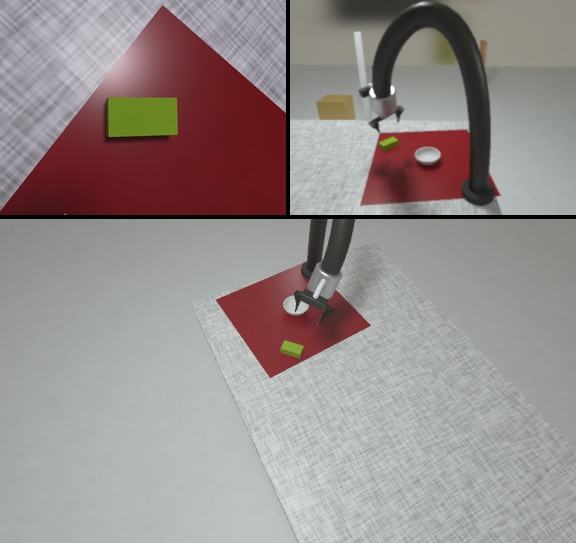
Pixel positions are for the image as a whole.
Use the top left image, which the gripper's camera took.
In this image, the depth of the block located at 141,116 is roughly 20.4 cm.
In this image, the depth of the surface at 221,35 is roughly 25.3 cm.
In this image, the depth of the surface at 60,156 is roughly 20.7 cm.
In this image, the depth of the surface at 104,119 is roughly 21.8 cm.
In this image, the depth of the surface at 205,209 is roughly 23.7 cm.
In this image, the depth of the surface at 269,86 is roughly 26.4 cm.
